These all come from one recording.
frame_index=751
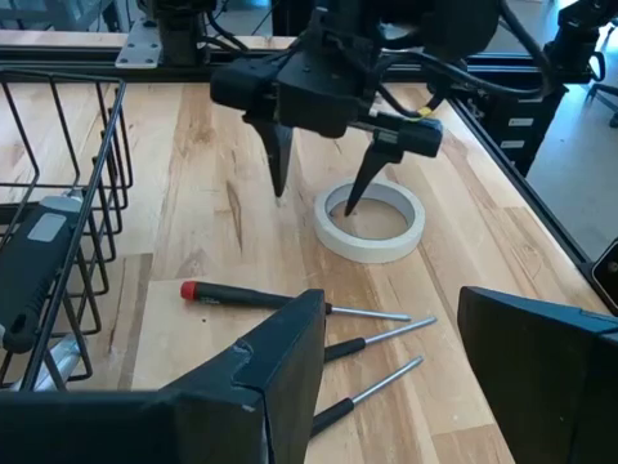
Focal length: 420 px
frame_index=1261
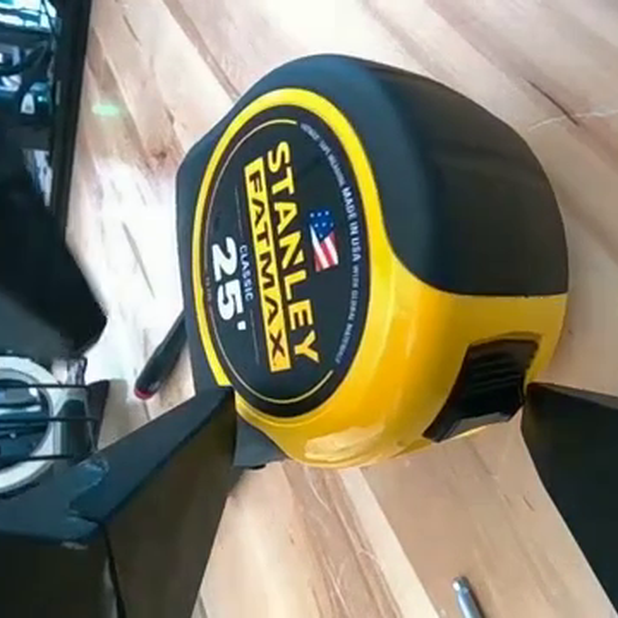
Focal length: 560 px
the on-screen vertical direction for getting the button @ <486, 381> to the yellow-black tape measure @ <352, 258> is up
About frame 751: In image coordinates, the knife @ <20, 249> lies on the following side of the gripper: left.
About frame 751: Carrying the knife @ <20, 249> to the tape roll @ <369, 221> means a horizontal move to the right in the frame.
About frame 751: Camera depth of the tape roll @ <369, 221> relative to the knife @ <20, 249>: farther.
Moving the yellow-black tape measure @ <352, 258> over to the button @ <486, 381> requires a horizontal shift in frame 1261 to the right.
